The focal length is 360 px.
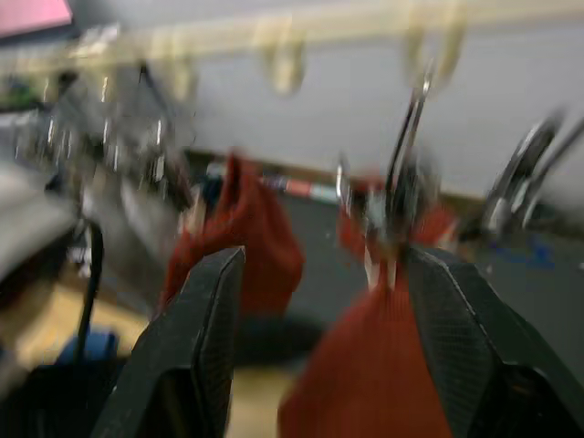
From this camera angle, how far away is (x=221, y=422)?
0.226ft

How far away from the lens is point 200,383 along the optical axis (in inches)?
2.32

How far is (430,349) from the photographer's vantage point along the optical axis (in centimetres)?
8.2

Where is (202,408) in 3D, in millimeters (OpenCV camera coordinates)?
(-16, 33, 61)

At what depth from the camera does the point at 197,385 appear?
0.059 metres

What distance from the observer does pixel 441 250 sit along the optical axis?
0.090m

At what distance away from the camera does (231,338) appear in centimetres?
7.8

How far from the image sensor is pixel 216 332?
0.068 meters

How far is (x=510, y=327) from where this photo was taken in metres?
0.064

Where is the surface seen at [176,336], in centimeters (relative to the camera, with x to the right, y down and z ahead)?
(-2.0, 2.1, 6.2)

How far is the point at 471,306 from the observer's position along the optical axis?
0.067 meters

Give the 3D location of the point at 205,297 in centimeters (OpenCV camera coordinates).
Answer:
(-1.7, 1.6, 7.1)
